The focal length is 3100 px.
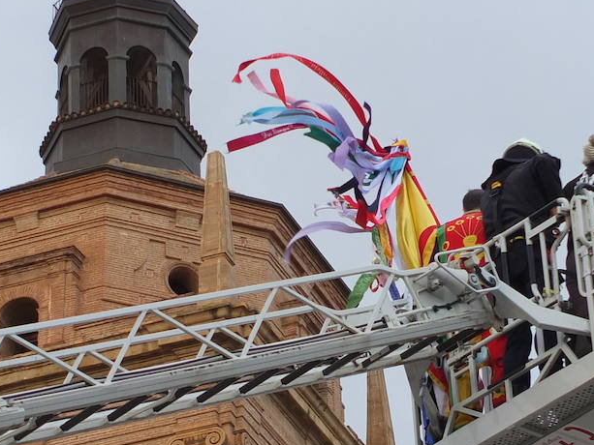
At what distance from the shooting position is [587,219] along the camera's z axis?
33.1m

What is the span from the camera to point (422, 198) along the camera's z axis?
36.7 metres

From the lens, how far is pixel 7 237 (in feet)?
168

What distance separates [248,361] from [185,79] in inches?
942

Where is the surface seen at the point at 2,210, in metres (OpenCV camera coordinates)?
(-4.89, -0.20, 51.35)

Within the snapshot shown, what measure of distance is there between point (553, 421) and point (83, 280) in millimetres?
18432

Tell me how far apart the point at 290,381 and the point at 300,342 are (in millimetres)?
460

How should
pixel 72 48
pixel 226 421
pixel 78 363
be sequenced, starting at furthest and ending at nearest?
1. pixel 72 48
2. pixel 226 421
3. pixel 78 363

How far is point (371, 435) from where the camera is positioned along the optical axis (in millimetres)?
53628

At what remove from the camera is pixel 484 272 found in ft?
110

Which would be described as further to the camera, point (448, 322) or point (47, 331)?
point (47, 331)

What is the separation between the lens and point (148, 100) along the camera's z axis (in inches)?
2174

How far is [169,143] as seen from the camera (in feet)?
178

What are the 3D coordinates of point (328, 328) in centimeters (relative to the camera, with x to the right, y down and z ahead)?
(38, 125, 3653)

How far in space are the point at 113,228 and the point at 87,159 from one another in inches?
135

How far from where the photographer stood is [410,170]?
37077 mm

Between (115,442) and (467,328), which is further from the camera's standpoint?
(115,442)

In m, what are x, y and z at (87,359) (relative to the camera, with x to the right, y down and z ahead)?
(-3.17, 2.07, 46.80)

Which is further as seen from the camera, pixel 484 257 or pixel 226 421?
pixel 226 421

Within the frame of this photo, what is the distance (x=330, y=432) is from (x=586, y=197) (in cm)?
1801

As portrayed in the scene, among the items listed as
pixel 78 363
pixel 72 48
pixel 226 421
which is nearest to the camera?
pixel 78 363

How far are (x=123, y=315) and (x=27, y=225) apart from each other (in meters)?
17.9

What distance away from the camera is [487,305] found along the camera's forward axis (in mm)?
33584
